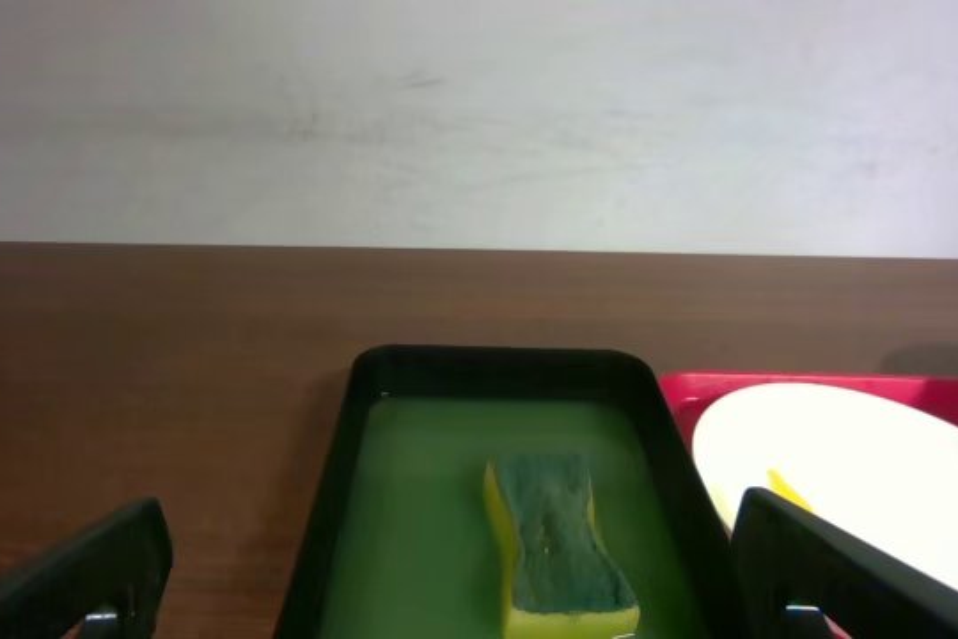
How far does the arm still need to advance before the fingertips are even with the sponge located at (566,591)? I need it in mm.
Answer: 96 millimetres
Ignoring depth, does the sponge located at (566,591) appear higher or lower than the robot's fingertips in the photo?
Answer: Lower
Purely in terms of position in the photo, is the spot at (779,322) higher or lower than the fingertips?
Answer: Higher
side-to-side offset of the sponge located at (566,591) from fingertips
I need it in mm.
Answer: Right: 47 millimetres
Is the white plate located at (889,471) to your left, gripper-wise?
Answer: No
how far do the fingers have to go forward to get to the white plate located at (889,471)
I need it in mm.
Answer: 193 millimetres
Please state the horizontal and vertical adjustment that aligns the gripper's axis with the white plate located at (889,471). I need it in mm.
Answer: Right: 257 millimetres and down: 156 millimetres
